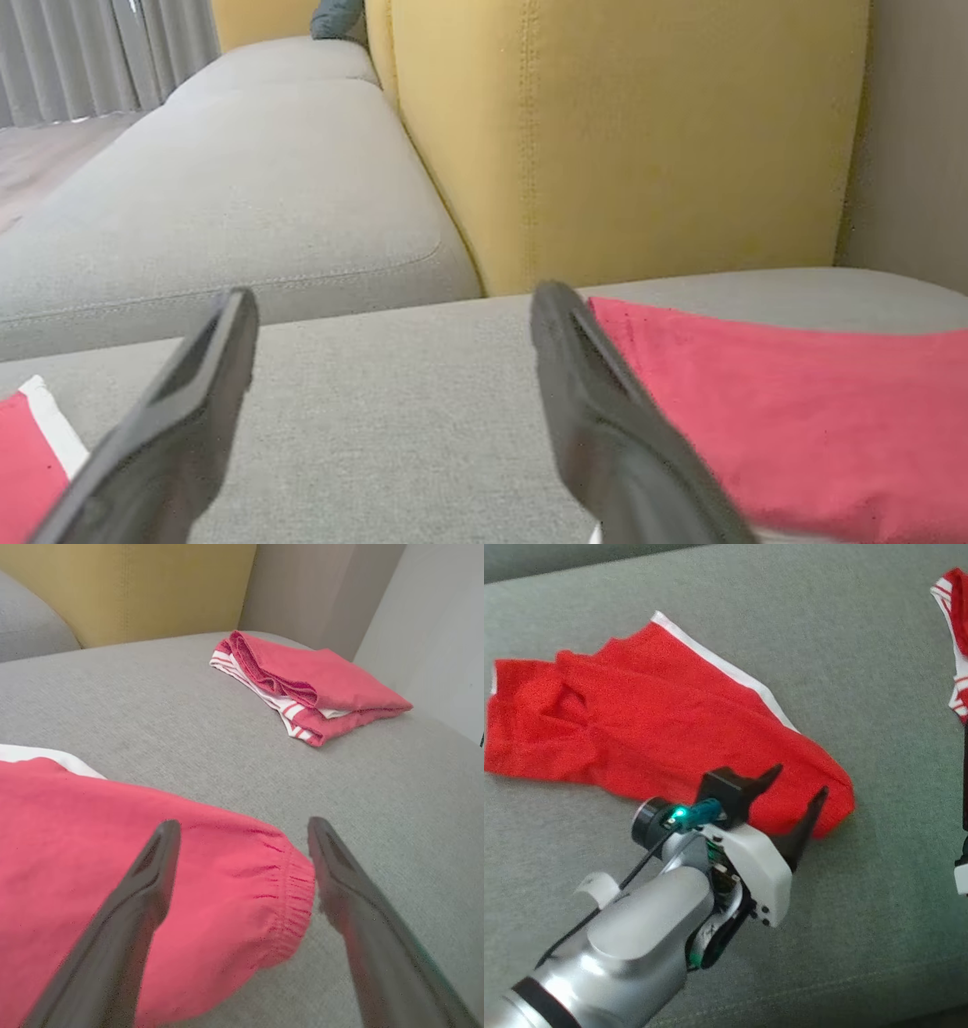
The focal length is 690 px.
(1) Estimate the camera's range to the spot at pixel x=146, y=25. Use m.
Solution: 3.339 m
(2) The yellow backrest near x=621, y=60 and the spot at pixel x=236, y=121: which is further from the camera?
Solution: the spot at pixel x=236, y=121
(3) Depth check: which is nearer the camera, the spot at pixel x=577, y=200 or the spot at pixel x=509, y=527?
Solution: the spot at pixel x=509, y=527
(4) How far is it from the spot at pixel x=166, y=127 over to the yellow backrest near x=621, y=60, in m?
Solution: 0.938 m
